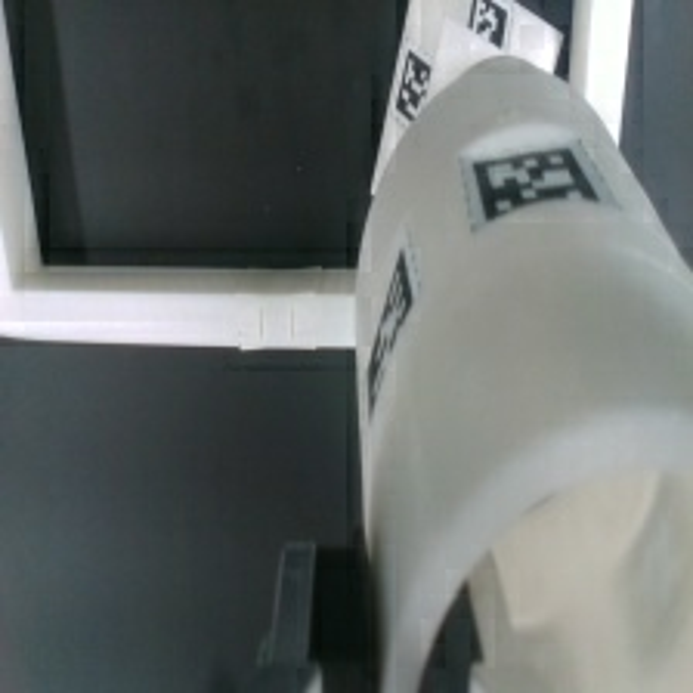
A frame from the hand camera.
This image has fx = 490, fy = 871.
The spot at column 143, row 332 appears at a camera distance of 32.0 centimetres.
From the look of it, the spot at column 88, row 419 is 37.3 centimetres from the camera.
Between the spot at column 199, row 375 and the spot at column 106, row 623, the one more in the foreground is the spot at column 199, row 375.
In this image, the depth of the spot at column 295, row 453 is roughly 36.3 centimetres.
The range from the camera to the spot at column 385, row 122 is 30.3 centimetres.
The distance of the spot at column 295, row 453 from the spot at column 199, row 375 is about 7.7 centimetres.
The spot at column 301, row 137 lies at roughly 31.5 centimetres from the camera.
